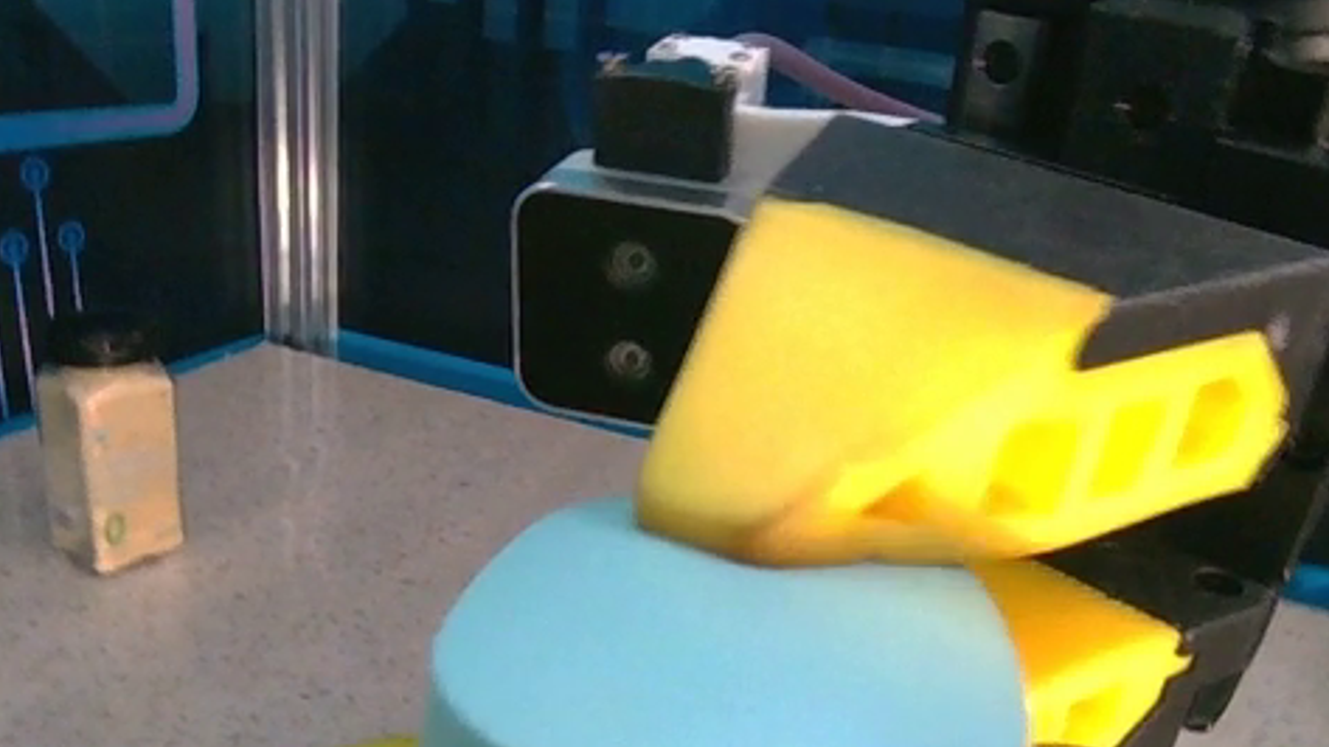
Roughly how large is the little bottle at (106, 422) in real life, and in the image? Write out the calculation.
True size ≈ 11.1 cm
Edge pixels: (99, 312), (116, 572)
Size in pixels = √((116 − 99)² + (572 − 312)²) = 261 px
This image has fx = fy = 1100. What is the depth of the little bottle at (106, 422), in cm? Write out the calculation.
Depth = focal length × true size ÷ size in pixels = 1100 × 11.1 ÷ 261 = 46.8 cm
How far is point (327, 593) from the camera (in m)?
0.470
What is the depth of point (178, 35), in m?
0.666
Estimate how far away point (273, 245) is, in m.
0.769
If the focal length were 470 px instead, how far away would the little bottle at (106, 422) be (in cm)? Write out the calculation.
Depth = focal length × true size ÷ size in pixels = 470 × 11.1 ÷ 261 = 20.0 cm
